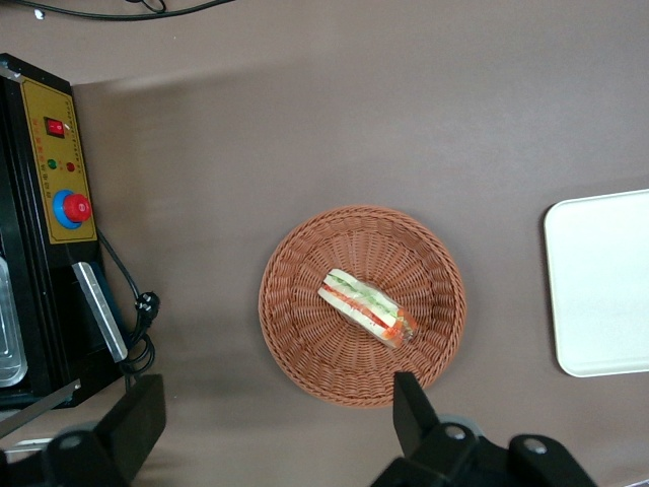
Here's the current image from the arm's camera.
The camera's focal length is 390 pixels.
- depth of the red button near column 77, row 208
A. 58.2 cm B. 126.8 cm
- A
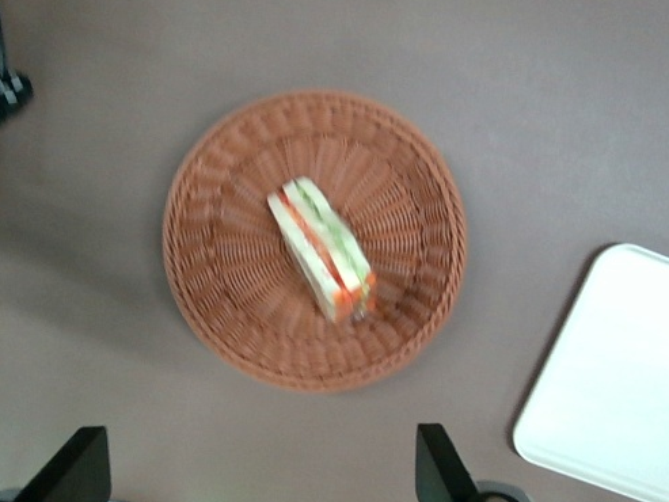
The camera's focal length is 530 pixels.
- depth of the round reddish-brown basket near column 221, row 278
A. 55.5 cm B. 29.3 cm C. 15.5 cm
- A
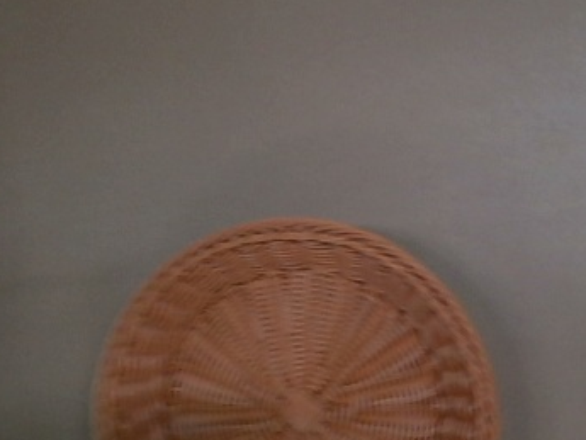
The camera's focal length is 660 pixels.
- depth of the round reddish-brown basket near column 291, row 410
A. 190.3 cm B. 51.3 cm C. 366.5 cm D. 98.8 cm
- B
